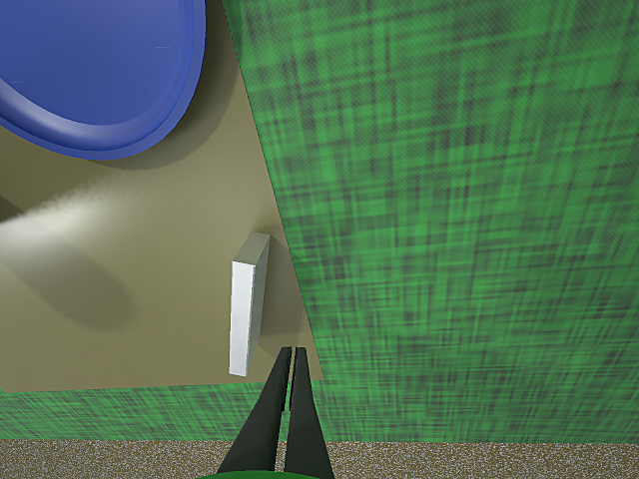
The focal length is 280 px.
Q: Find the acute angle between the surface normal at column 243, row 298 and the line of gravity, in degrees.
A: 0°
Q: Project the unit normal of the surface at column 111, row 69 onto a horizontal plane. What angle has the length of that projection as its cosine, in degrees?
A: 90°
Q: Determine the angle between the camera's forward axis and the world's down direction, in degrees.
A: 30°
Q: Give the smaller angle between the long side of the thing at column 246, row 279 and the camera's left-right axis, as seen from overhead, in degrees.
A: 80°
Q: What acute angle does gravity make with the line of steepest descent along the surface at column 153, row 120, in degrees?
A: 62°
